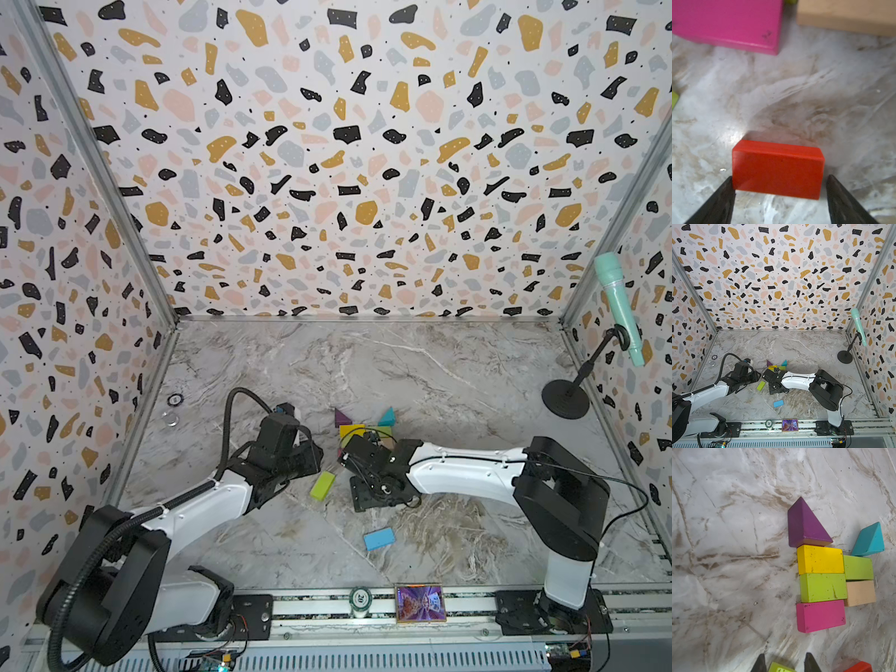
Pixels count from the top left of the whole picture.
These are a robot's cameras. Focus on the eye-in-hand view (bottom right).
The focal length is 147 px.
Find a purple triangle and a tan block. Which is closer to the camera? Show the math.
Purple triangle: at (804, 525), depth ≈ 14.5 cm
Tan block: at (860, 592), depth ≈ 19.6 cm
Compare the depths: 14.5 < 19.6
Closer to the camera: purple triangle
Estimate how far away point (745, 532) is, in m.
0.15
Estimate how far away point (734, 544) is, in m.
0.14
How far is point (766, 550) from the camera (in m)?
0.15
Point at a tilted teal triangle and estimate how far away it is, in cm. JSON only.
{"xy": [869, 540], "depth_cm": 20.2}
